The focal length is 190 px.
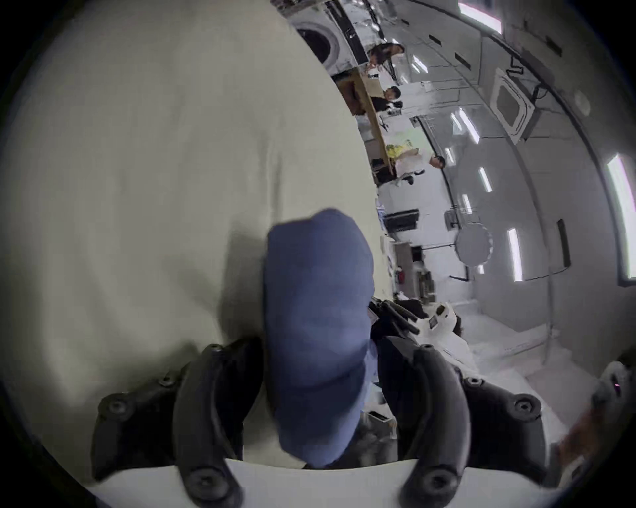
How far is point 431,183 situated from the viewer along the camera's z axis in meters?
4.89

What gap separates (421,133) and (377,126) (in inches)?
167.47

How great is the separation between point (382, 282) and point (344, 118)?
61.1 cm

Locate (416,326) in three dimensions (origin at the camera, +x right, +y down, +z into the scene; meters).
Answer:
(0.140, 0.103, 0.234)

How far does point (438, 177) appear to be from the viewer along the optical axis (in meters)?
4.85

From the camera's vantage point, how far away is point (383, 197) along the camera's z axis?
16.322ft

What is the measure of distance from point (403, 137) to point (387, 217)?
8.222 feet

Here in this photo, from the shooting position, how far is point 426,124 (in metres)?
5.40

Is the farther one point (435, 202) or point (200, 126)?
point (435, 202)

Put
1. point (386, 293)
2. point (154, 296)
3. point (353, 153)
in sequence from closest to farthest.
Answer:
point (154, 296) → point (353, 153) → point (386, 293)

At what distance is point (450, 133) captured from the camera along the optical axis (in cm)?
510.5

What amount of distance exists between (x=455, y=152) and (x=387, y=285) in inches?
292.45

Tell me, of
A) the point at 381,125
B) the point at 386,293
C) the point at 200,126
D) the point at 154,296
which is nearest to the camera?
the point at 154,296

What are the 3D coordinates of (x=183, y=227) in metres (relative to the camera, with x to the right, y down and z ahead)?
(-0.060, -0.012, 0.070)

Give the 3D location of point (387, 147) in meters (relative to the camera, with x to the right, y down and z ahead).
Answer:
(0.849, -1.322, 1.991)

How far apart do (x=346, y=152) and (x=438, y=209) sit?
19.287 feet

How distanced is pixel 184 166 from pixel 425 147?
5760 millimetres

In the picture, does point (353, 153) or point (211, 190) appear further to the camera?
point (353, 153)

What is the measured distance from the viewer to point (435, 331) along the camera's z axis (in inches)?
8.80

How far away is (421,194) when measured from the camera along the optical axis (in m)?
4.95

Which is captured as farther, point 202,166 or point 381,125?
point 381,125

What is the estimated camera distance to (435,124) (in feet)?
17.43

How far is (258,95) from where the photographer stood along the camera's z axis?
12.4cm
